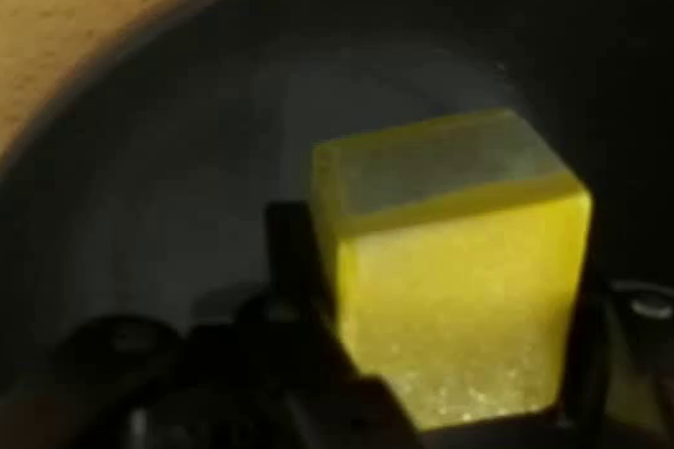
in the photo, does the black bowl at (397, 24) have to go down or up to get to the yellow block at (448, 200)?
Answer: Down
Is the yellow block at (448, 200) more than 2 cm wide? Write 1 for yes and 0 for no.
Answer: 1
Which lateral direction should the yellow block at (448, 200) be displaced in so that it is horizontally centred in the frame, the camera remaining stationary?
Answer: Left
